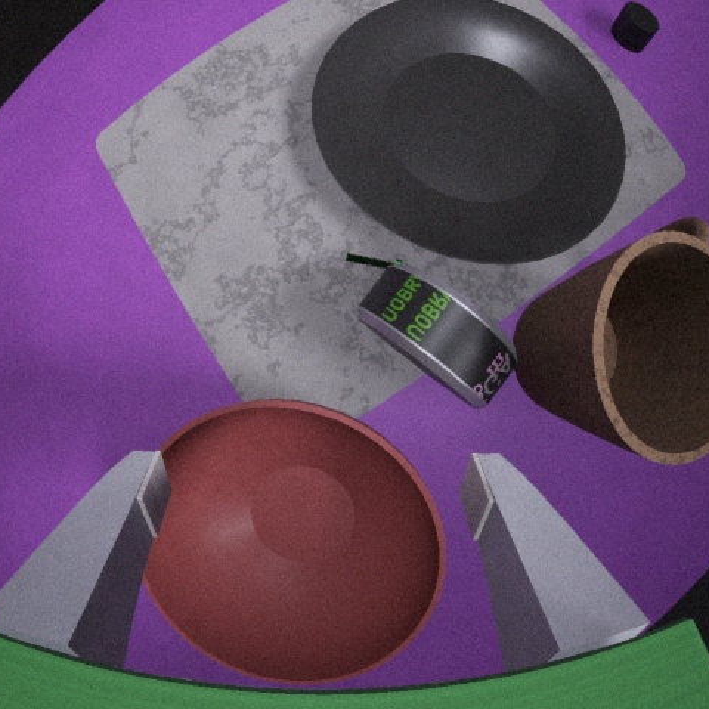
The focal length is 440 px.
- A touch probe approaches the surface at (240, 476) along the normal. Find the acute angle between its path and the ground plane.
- 53°
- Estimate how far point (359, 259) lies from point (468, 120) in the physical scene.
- 13 cm
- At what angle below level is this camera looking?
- 87°
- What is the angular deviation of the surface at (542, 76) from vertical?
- 69°
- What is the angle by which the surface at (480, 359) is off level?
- 27°
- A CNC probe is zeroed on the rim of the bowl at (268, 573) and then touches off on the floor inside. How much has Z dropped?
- 7 cm
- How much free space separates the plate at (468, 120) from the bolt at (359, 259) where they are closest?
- 2 cm
